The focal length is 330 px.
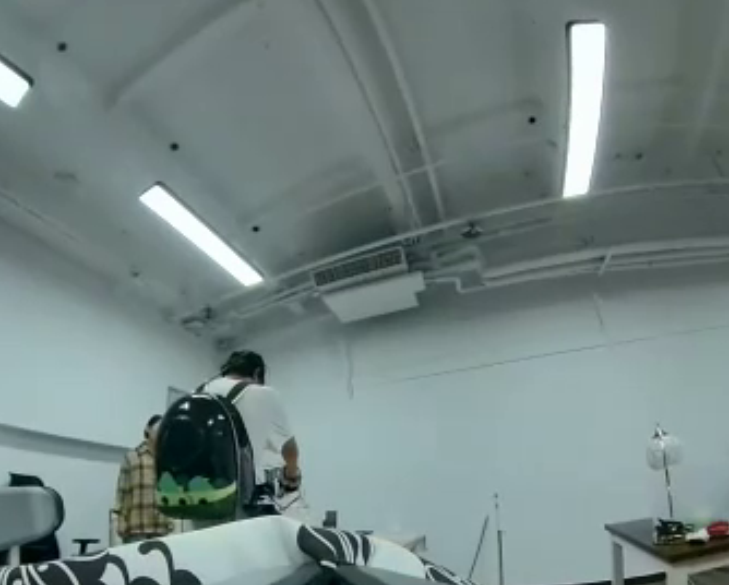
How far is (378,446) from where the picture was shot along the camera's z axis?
298.2cm

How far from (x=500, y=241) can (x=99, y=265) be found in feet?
12.980

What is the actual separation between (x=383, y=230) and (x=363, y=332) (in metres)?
1.117

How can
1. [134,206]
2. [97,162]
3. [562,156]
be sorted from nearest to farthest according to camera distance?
[97,162] → [134,206] → [562,156]

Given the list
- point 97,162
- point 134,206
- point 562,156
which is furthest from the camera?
point 562,156

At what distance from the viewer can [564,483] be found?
7.562 ft

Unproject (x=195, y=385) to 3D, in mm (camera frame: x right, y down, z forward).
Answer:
(-1961, 988, 3398)

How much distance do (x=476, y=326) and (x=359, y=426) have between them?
1586mm

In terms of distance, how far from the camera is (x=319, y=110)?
2.388 metres

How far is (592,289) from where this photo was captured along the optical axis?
3109mm

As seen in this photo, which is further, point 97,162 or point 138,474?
point 97,162

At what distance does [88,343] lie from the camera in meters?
2.360

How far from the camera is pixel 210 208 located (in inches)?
109.60

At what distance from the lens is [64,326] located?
219.5 centimetres

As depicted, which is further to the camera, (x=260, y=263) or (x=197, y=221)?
(x=260, y=263)

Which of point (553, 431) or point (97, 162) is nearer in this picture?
point (97, 162)

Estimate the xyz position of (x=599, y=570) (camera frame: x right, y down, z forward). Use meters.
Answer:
(2.100, 2.123, 1.806)

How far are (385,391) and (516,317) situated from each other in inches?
60.00

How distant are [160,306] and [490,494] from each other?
386.9 centimetres

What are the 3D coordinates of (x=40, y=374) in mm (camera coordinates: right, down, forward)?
(-2551, 447, 1858)

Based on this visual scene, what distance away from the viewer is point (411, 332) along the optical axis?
3.499 metres

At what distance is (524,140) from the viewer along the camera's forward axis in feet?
9.038

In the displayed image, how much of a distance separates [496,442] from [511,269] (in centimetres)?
153.7
